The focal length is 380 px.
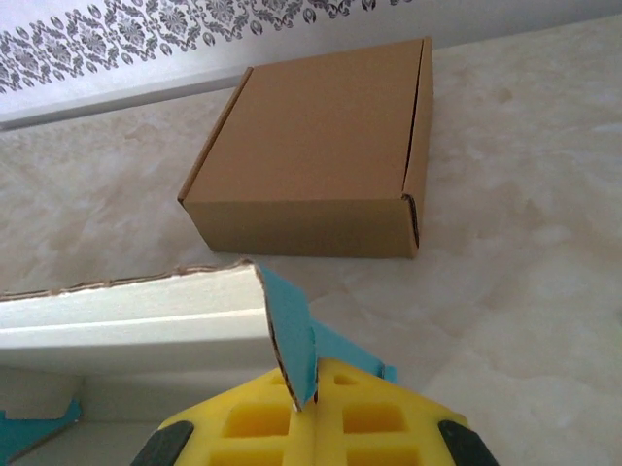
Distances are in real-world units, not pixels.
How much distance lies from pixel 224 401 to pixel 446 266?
0.591 feet

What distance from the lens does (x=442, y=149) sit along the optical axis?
0.28 m

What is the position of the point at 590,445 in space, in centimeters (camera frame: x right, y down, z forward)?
(11.6, 8.6, 15.7)

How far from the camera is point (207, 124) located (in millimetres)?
397

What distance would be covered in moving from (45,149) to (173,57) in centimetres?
20.7

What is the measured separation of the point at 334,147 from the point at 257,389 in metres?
0.18

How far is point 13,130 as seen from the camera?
0.60 m

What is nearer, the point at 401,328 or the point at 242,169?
the point at 401,328

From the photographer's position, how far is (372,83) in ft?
0.86

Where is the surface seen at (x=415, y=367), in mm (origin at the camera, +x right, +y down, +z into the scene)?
(53, 67, 196)

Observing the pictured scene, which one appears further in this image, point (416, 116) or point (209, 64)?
point (209, 64)

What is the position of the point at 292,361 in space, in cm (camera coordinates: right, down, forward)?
(-0.4, 2.3, 7.2)

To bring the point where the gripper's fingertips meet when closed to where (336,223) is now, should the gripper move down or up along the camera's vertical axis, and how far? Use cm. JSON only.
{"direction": "up", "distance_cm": 4.3}

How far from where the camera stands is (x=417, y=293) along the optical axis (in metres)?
0.22

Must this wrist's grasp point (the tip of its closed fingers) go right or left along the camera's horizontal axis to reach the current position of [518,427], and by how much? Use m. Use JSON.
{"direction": "right", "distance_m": 0.091}

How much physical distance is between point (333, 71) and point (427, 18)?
0.470 feet

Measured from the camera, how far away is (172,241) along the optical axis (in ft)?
1.01

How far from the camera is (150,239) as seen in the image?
31.8 cm

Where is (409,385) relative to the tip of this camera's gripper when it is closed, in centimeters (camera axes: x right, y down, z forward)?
(4.9, 3.9, 9.8)

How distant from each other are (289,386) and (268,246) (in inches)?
7.59

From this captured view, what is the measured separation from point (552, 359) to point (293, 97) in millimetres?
230

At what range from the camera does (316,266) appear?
25.1cm

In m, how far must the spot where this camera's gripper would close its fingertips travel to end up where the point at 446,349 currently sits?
0.13

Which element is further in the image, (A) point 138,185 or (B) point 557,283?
(A) point 138,185

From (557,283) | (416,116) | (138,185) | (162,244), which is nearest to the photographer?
(557,283)

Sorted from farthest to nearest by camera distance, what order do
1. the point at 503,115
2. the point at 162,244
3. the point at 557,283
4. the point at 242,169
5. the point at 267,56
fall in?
1. the point at 267,56
2. the point at 162,244
3. the point at 503,115
4. the point at 242,169
5. the point at 557,283

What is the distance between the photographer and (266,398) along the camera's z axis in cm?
7.2
